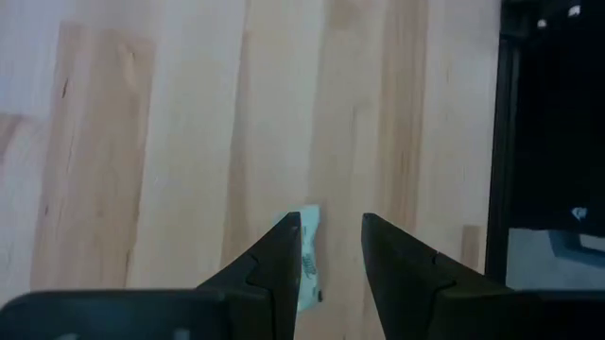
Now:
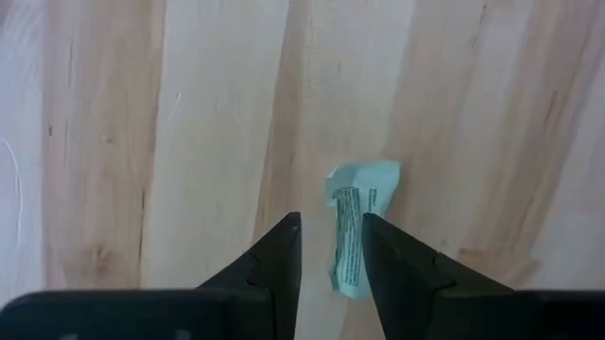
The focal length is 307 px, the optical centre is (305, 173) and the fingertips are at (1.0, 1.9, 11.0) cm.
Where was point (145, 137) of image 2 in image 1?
[130, 208]
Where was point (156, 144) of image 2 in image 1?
[139, 213]
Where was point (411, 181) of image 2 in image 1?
[327, 219]
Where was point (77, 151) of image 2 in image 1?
[70, 224]
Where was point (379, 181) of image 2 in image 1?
[307, 220]
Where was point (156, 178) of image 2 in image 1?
[139, 240]
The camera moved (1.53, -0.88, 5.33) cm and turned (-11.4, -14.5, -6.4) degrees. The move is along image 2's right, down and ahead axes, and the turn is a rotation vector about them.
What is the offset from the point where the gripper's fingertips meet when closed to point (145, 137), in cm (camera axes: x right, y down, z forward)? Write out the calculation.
Same point in image 1: (130, 208)
Lens distortion: small
Without the rotation = (130, 208) rotated by (11.4, 14.5, 6.4) degrees = (222, 132)
Shift in x = 222 - 145 = 77 px
Pixels from centre = 222 - 305 = -83 px
Depth = (focal length * move right - pixels from centre * move ahead) / shift = (307 * 1.53 - (-83) * 5.33) / 77 = (469.71 - (-442.39)) / 77 = 912.1 / 77 = 11.8 cm
Right of the camera = (x - centre x) * depth / focal length = (145 - 305) * 11.8 / 307 = -6.1 cm
Down from the camera = (y - centre y) * depth / focal length = (137 - 173) * 11.8 / 307 = -1.4 cm
Offset = (right, down, depth) - fingertips = (-6.1, -1.4, 11.8) - (1.0, 1.9, 11.0) = (-7.1, -3.3, 0.8) cm
Is that point where the fingertips would close? no
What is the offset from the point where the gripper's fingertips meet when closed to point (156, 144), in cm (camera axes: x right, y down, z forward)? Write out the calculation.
Same point in image 1: (139, 213)
Lens distortion: small
Without the rotation = (139, 213) rotated by (11.4, 14.5, 6.4) degrees = (229, 138)
Shift in x = 229 - 156 = 73 px
Pixels from centre = 229 - 305 = -76 px
Depth = (focal length * move right - pixels from centre * move ahead) / shift = (307 * 1.53 - (-76) * 5.33) / 73 = (469.71 - (-405.08)) / 73 = 874.79 / 73 = 12.0 cm
Right of the camera = (x - centre x) * depth / focal length = (156 - 305) * 12.0 / 307 = -5.8 cm
Down from the camera = (y - centre y) * depth / focal length = (144 - 173) * 12.0 / 307 = -1.1 cm
Offset = (right, down, depth) - fingertips = (-5.8, -1.1, 12.0) - (1.0, 1.9, 11.0) = (-6.8, -3.0, 1.0) cm
Is that point where the fingertips would close? no
